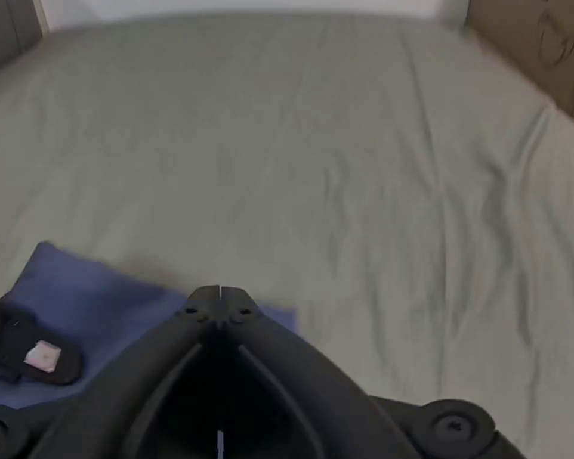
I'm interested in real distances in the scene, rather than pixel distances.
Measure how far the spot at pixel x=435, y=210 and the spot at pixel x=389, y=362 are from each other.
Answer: Roughly 182 millimetres.
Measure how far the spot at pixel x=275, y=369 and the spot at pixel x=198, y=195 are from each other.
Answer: Roughly 315 millimetres.
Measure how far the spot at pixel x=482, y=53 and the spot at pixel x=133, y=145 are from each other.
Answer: Roughly 860 millimetres.
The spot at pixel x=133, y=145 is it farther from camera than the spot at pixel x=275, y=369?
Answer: yes
